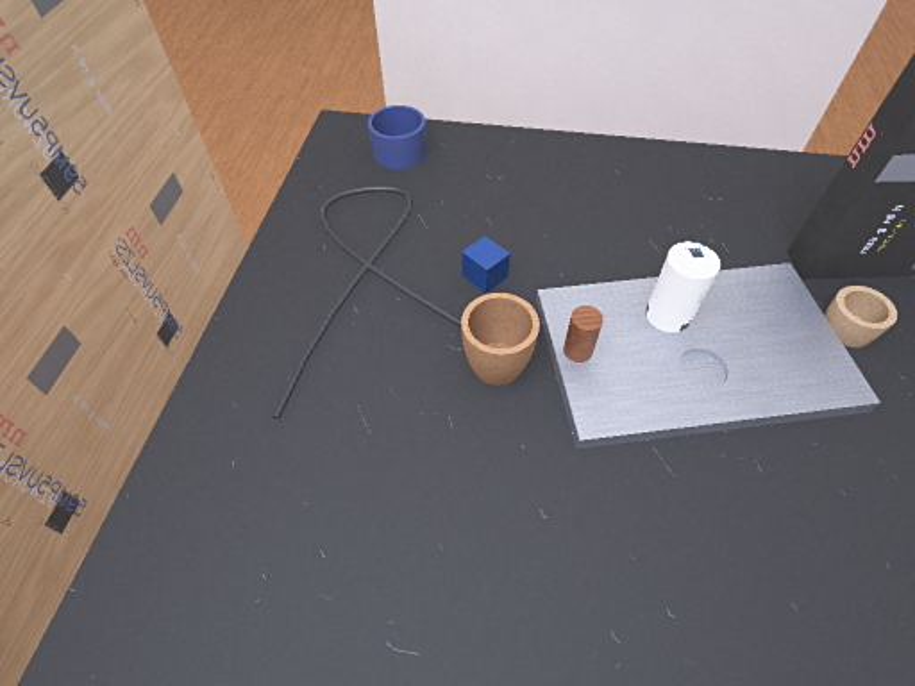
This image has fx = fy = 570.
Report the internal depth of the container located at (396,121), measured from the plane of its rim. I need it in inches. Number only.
1.2
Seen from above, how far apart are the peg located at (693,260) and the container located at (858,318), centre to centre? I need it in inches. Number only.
5.2
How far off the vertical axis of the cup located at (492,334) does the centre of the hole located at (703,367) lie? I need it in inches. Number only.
5.4
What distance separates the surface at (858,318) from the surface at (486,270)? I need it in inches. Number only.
10.1
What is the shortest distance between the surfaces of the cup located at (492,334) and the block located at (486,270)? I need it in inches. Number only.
1.7
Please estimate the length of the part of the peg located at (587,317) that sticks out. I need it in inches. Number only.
1.4
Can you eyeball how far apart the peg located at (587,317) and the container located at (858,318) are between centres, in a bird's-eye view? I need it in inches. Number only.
8.0
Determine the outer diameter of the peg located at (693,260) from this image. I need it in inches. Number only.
1.3
